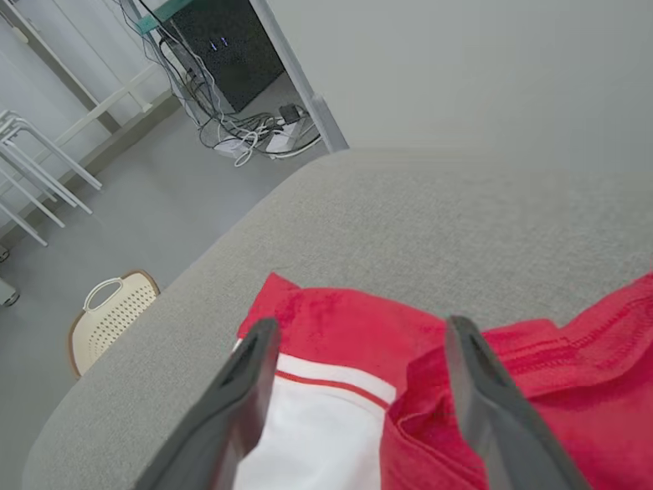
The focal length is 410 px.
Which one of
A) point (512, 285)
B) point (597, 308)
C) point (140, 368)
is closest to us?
point (597, 308)

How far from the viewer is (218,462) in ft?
0.219

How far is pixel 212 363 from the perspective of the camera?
31.7 centimetres

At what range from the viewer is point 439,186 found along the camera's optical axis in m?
0.347

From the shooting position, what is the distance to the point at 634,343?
0.156 m

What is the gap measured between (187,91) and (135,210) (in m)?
0.605

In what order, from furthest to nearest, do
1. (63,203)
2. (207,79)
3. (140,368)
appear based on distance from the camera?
(63,203)
(207,79)
(140,368)

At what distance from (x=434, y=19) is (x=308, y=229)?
1.512 ft

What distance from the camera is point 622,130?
1.803ft

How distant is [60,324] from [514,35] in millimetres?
1703

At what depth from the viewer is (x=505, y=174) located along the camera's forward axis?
1.050 ft

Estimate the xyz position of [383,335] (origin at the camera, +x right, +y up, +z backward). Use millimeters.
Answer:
(28, -46, -204)

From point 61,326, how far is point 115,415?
4.795 feet

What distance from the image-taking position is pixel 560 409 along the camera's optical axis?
5.83 inches

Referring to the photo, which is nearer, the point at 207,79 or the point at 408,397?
the point at 408,397

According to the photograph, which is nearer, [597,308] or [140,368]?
[597,308]

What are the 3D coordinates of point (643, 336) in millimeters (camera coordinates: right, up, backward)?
(130, -37, -156)

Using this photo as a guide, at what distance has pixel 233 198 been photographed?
1.604 m

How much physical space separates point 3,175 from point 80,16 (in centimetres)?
96.5

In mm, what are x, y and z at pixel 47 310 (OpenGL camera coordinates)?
(-1132, -267, -1704)

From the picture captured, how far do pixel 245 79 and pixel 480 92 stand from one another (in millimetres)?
1518

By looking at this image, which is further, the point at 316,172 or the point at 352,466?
the point at 316,172

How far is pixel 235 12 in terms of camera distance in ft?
6.279
